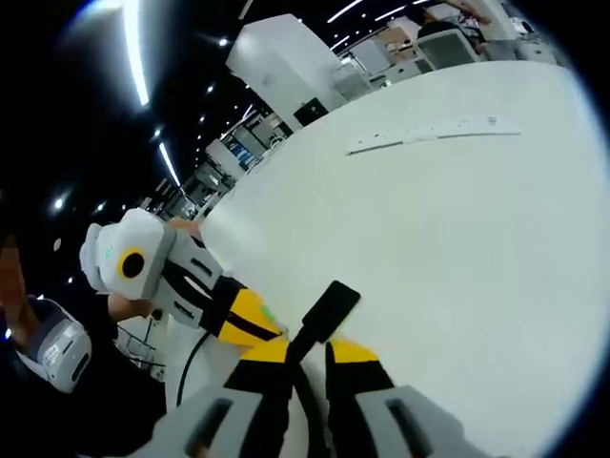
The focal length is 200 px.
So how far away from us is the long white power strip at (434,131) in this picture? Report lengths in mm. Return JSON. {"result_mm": 196}
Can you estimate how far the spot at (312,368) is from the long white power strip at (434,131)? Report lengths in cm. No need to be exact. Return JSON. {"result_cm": 30}
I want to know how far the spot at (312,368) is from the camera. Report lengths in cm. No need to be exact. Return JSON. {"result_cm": 12}
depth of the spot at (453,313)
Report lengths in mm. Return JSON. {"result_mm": 84}
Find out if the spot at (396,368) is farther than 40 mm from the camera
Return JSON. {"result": true}
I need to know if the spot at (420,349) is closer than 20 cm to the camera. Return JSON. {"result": true}
